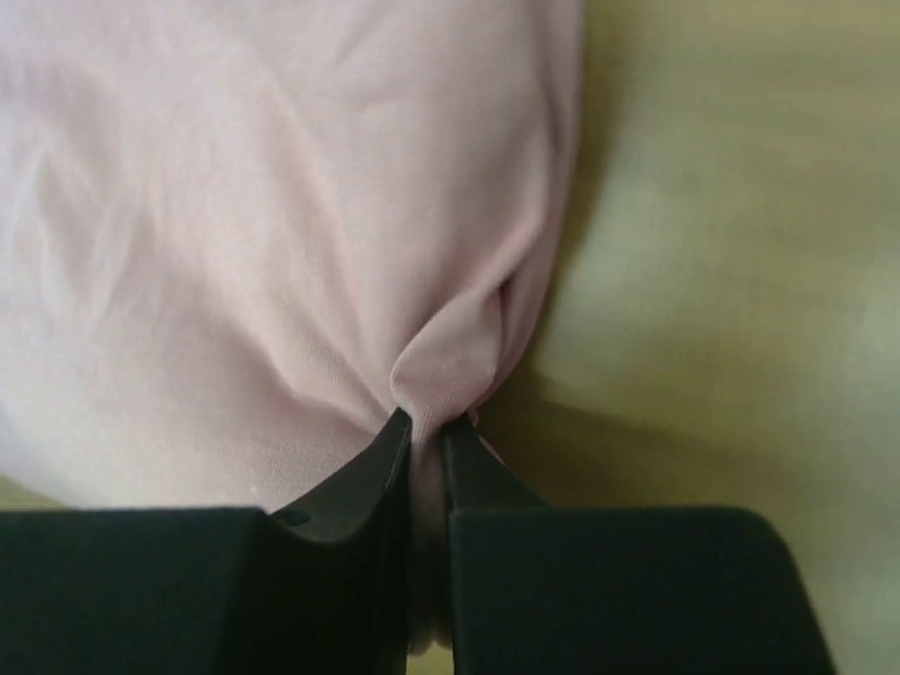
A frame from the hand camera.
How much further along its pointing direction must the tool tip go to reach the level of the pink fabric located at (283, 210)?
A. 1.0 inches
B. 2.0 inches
B
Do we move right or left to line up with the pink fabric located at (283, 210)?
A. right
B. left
B
